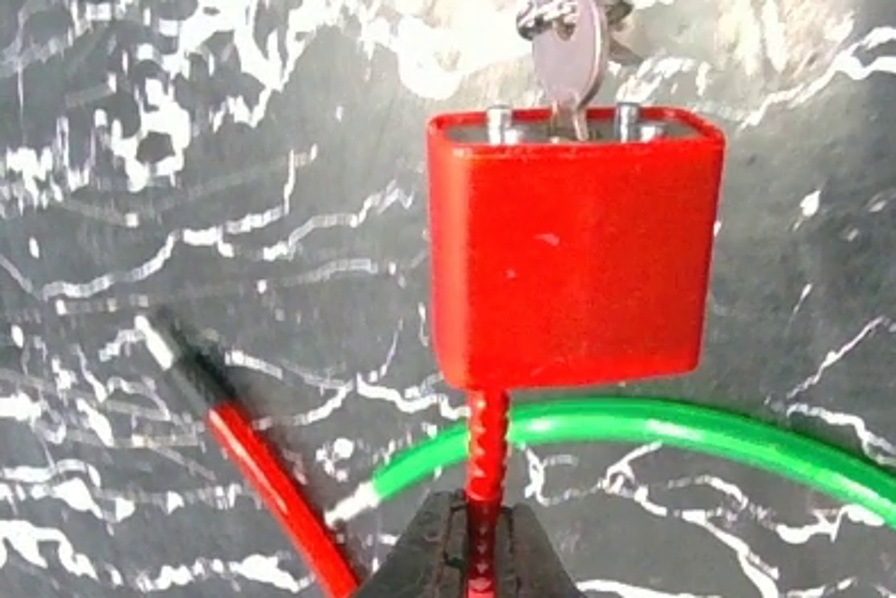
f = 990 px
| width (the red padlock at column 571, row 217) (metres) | 0.03 |
